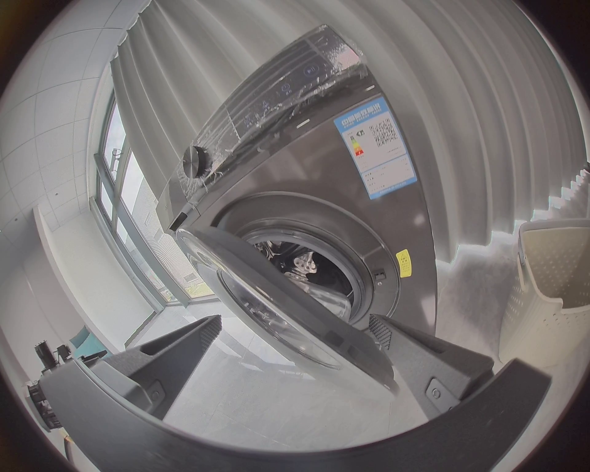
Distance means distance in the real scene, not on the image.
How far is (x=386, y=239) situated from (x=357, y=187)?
90 millimetres

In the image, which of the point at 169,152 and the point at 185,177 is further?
the point at 169,152

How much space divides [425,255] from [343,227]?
5.47 inches

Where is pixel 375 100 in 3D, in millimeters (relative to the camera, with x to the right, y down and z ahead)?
(91, -154, 135)

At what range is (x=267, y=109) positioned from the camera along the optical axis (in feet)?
0.555

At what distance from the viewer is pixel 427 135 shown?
0.439 feet

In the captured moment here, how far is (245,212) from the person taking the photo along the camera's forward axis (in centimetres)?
27.5

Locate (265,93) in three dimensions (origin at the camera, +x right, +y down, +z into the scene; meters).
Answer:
(-0.038, -0.184, 0.161)

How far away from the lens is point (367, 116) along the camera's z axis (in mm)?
147

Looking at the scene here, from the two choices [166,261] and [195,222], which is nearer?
[195,222]

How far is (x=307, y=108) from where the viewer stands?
160 millimetres

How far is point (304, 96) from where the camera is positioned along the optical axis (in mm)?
148

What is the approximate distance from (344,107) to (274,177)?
12.9 cm

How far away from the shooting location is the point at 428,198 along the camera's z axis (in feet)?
0.556

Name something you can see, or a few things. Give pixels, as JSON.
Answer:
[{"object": "basket", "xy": [553, 295]}]

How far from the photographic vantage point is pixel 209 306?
1.658 metres

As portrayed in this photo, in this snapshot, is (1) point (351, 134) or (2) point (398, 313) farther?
(2) point (398, 313)

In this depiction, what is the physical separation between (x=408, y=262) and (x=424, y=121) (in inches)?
7.87
